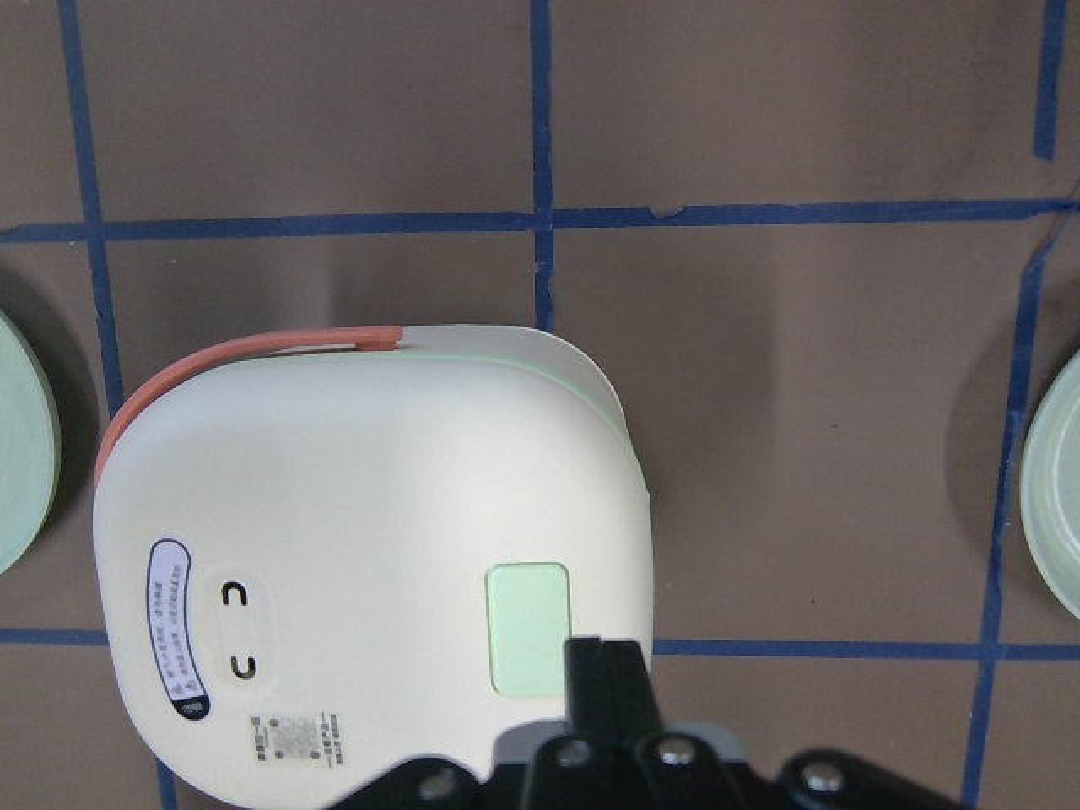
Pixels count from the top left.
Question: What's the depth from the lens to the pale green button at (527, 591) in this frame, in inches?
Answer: The camera is 9.4 in from the pale green button at (527, 591).

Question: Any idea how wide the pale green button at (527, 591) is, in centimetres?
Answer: I'd estimate 2.5 cm.

